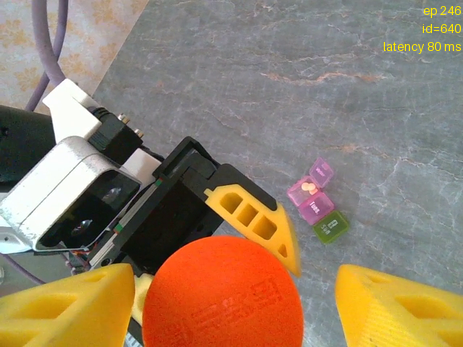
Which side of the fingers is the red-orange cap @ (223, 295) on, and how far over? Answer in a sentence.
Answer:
The left-right offset of the red-orange cap @ (223, 295) with respect to the end effector is 0.4 centimeters left.
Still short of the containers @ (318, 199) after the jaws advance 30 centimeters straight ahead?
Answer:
No
